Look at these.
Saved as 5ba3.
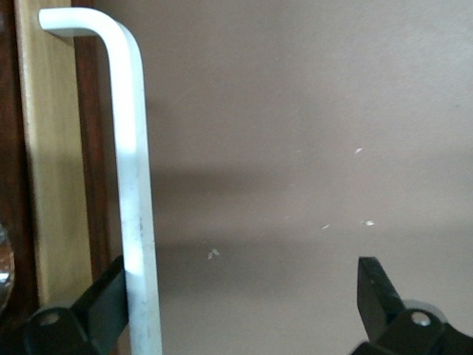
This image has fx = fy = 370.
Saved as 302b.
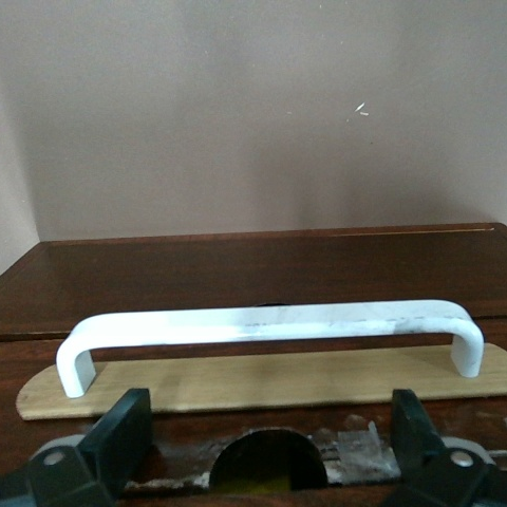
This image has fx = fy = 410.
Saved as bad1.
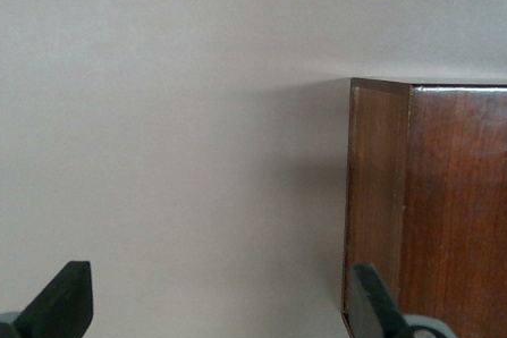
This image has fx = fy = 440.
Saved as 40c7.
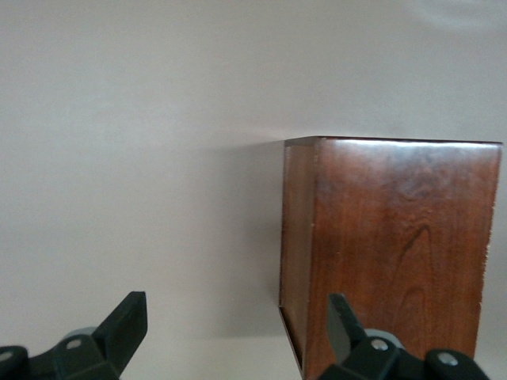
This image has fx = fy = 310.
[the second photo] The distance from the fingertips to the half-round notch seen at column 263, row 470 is 2.7 centimeters.
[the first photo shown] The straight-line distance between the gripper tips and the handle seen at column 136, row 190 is 6.8 centimeters.
